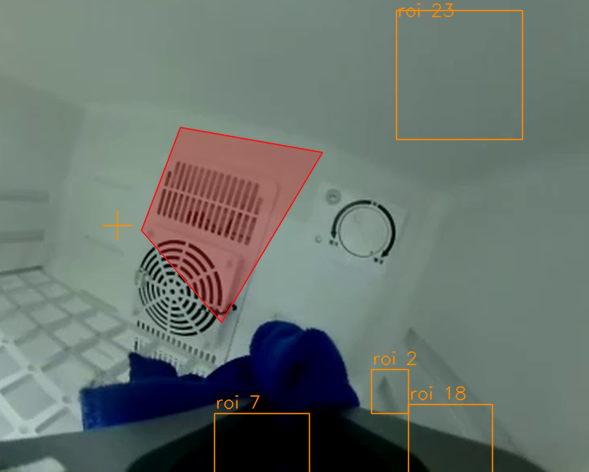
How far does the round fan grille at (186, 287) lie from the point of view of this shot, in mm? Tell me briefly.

Looks like 175 mm.

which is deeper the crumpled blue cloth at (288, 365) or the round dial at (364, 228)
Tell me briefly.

The round dial, I'd say.

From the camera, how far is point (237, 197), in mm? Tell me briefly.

It's about 184 mm away.

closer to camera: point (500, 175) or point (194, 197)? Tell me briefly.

Should be point (500, 175).

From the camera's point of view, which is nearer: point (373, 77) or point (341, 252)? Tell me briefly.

Closer: point (373, 77)

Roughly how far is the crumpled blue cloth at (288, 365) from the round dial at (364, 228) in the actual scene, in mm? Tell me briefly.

The distance is about 114 mm.

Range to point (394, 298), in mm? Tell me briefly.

The camera is 166 mm from point (394, 298).

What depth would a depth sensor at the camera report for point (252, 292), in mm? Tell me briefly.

Somewhere near 180 mm.

